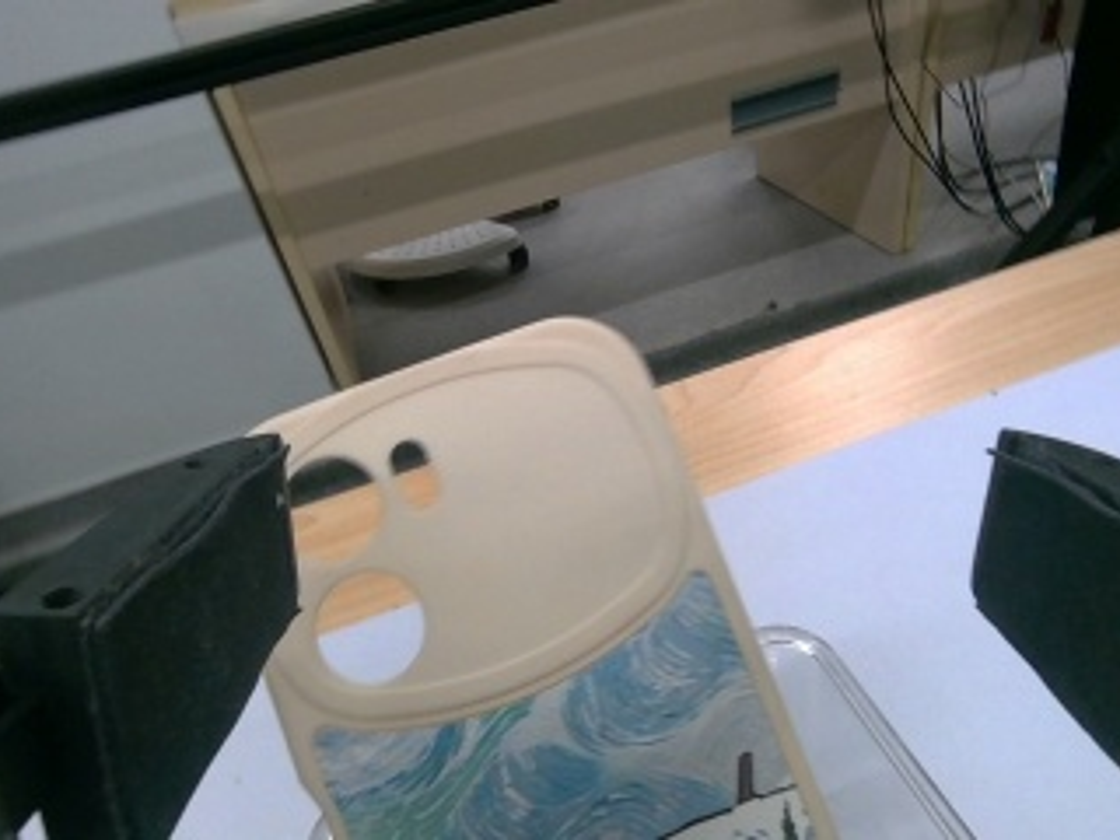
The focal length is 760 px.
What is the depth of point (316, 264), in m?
1.278
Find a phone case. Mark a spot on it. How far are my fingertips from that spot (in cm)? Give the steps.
Where the fingertips would meet: at (616, 470), depth ≈ 11.4 cm
Phone case: at (544, 593), depth ≈ 13.2 cm
Ahead = object depth − fingertip depth = 13.2 − 11.4 = 1.8 cm
Right of the fingertips ≈ -1.1 cm
Down from the fingertips ≈ 2.3 cm
Straight-line distance = √(ahead² + right² + down²) = √(1.8² + (-1.1)² + 2.3²) = 3.1 cm
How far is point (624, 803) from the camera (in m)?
0.127
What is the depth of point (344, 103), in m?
1.140
